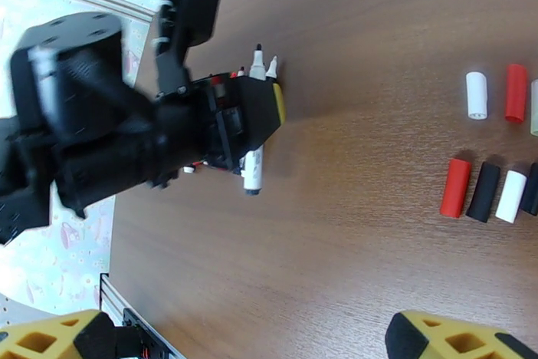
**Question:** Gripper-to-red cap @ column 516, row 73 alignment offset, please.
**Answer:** Right 0.171 m / up 0.070 m.

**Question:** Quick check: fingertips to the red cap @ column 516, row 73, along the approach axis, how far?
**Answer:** Roughly 0.107 m.

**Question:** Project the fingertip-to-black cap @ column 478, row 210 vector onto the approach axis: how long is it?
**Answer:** Roughly 0.080 m.

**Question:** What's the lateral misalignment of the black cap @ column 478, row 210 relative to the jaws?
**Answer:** Right 0.139 m.

